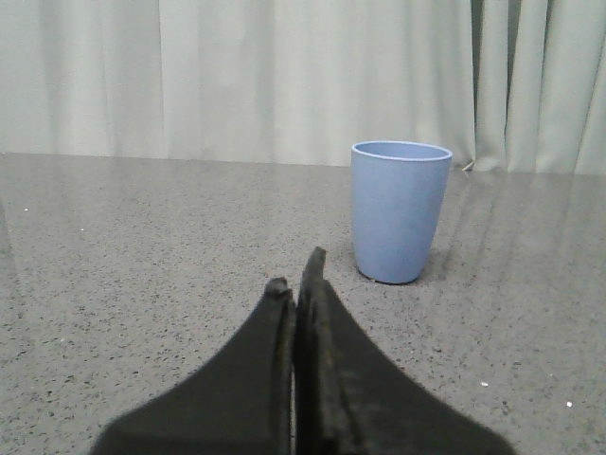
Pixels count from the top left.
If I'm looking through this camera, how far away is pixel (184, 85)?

74.7 centimetres

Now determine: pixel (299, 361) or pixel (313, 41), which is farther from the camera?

pixel (313, 41)

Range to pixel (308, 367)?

9.2 centimetres

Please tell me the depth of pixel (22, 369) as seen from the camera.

26.2 centimetres

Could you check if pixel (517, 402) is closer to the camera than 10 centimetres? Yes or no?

no

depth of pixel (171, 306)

33.4 centimetres

